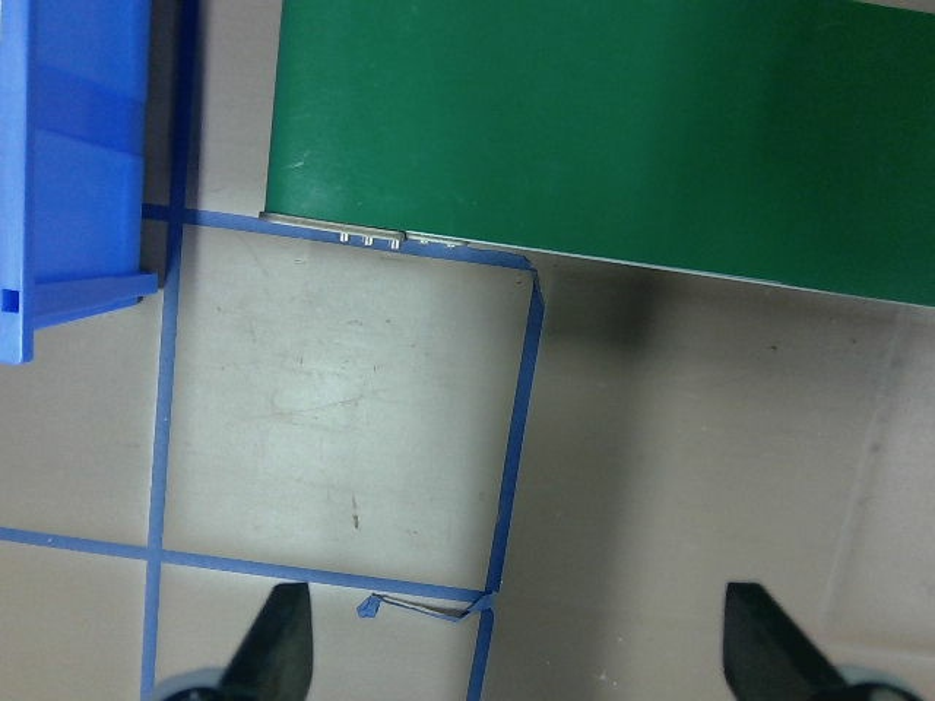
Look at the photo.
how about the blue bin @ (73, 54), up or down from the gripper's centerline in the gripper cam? up
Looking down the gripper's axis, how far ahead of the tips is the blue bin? ~19.9 cm
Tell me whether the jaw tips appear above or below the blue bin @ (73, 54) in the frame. below
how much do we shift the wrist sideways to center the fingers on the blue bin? 21.3 cm left
